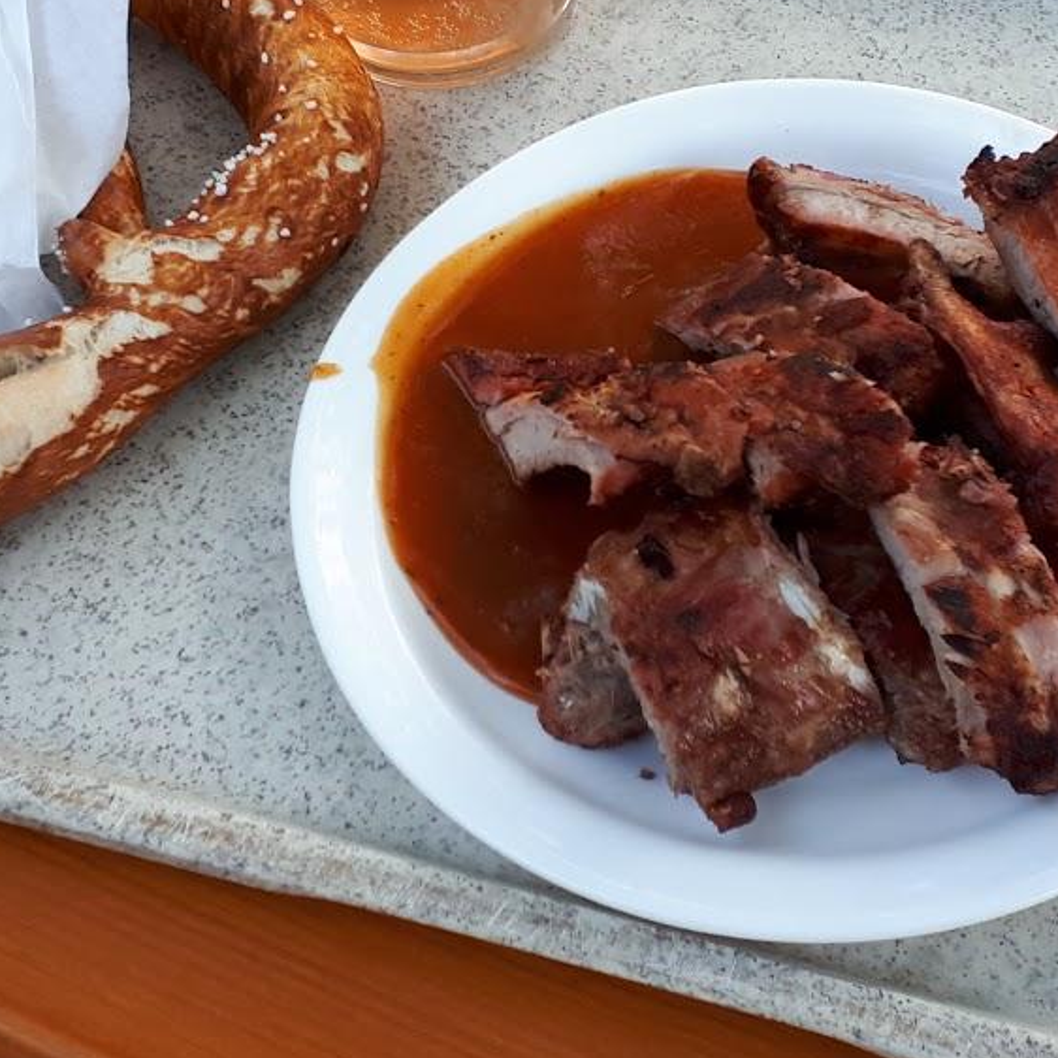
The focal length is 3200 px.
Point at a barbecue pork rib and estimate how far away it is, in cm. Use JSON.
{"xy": [688, 426], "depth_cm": 66.5}
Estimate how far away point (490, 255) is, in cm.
74.1
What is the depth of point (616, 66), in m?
0.813
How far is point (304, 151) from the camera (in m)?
0.764
